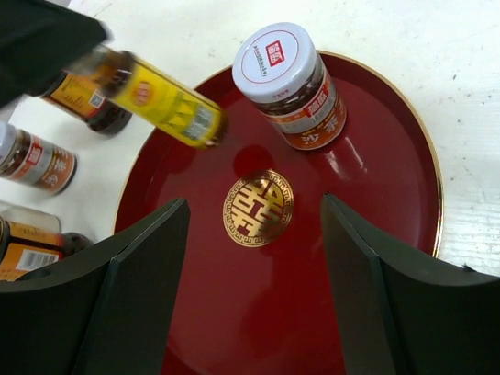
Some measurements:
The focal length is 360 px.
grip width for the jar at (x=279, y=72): 57 mm
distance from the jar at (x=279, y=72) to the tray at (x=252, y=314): 188 mm
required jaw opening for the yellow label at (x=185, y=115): 36 mm
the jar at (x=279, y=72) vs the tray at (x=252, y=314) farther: the tray
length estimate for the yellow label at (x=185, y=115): 76 mm
